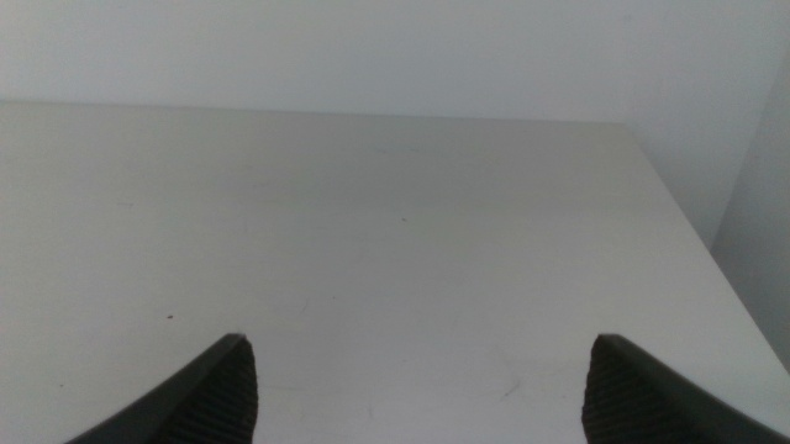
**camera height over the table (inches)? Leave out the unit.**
9.7

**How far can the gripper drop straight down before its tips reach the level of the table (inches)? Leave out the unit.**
6.1

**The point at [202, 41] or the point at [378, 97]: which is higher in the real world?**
point at [202, 41]

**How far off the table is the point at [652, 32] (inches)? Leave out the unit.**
3.6

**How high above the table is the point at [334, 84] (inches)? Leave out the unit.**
1.1

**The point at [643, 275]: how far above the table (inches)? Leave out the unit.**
0.0

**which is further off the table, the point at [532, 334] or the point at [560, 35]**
point at [560, 35]

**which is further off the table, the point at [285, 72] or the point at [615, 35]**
point at [615, 35]

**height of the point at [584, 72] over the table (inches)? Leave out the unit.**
1.9

